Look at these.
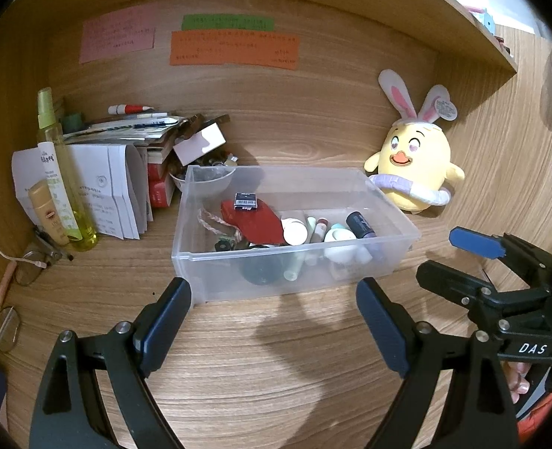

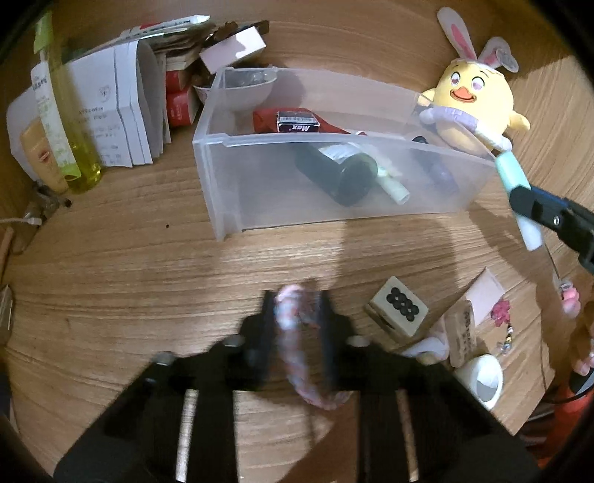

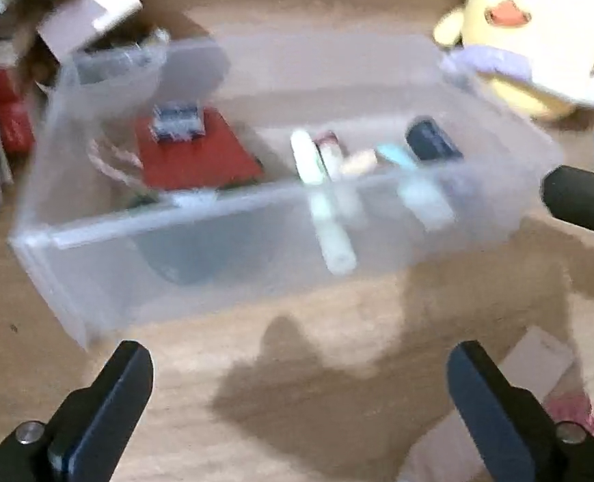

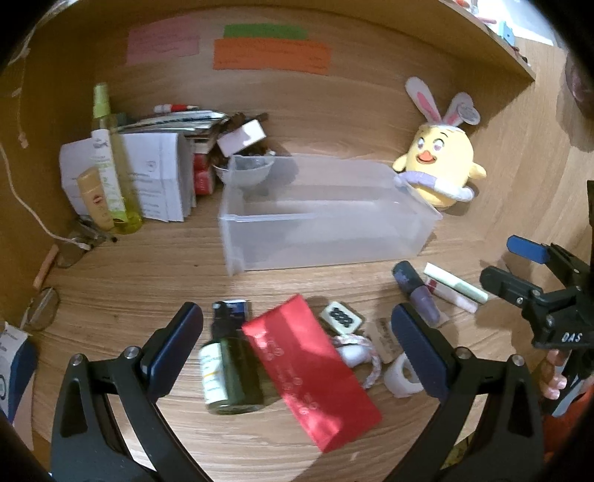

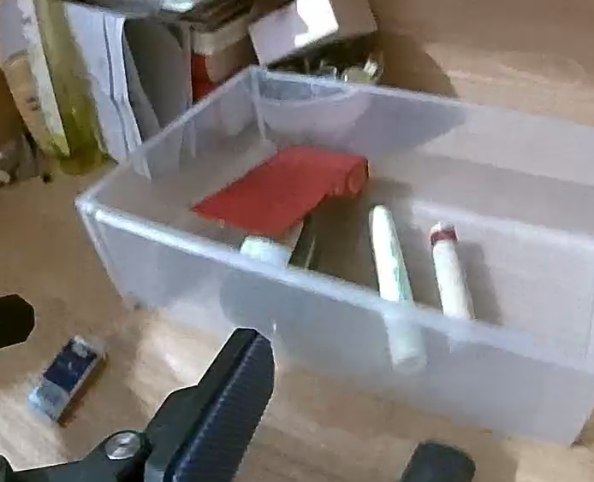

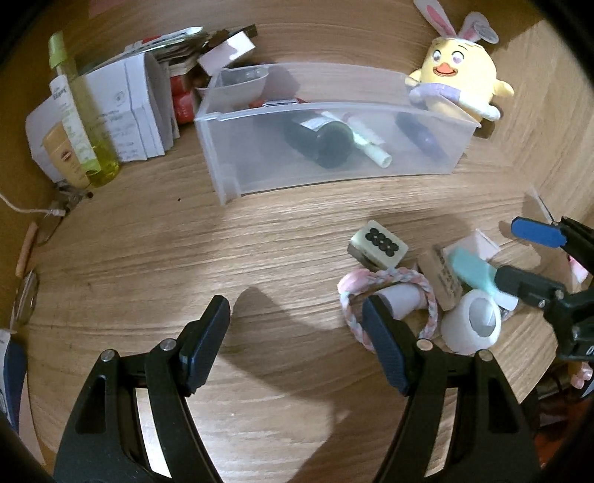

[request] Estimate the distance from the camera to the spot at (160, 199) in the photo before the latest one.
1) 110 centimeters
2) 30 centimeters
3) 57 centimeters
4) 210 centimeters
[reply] 2
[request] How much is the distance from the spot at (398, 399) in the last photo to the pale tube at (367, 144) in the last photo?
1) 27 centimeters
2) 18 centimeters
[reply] 2
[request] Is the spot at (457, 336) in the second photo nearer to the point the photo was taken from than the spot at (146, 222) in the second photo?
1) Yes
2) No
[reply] 1
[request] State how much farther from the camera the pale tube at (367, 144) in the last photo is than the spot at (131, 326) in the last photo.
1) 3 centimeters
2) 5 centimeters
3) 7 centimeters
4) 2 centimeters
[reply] 2
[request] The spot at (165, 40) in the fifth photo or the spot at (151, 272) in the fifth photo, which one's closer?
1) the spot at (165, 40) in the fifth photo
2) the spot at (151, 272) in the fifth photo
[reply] 2
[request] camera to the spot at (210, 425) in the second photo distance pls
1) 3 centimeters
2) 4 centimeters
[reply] 2
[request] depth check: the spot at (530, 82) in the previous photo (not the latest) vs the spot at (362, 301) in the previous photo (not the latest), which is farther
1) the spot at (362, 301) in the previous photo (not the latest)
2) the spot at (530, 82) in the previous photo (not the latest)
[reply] 2
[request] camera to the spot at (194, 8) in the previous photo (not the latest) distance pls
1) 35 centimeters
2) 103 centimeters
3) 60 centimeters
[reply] 1
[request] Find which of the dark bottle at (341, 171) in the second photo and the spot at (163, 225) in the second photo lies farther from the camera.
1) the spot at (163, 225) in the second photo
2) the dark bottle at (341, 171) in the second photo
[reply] 1
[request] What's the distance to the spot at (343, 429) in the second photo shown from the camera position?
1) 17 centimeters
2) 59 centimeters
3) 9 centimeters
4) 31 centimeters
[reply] 3
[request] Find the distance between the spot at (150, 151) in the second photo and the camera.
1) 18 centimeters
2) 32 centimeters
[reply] 1
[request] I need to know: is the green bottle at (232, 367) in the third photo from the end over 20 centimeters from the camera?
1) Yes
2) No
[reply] 2
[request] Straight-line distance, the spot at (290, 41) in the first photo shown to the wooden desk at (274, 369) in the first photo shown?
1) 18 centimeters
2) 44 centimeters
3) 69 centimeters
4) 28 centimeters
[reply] 2
